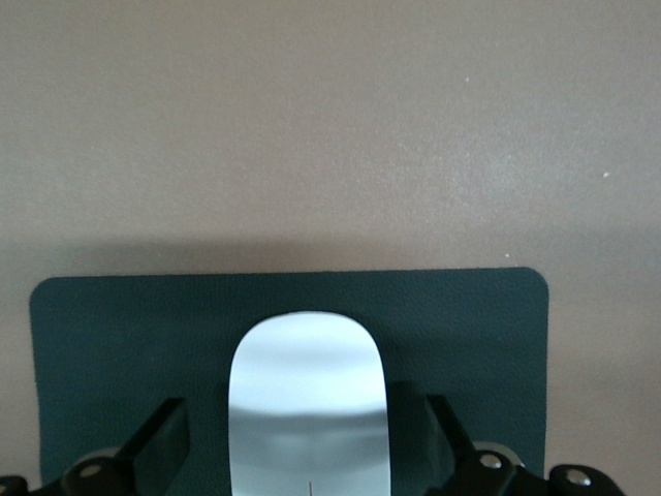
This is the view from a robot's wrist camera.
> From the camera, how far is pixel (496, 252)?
approx. 6.2 in
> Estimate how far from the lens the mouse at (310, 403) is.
approx. 5.8 in
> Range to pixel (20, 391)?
approx. 6.3 in
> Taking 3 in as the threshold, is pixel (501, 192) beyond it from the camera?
yes
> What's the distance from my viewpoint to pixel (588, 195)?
approx. 6.2 in
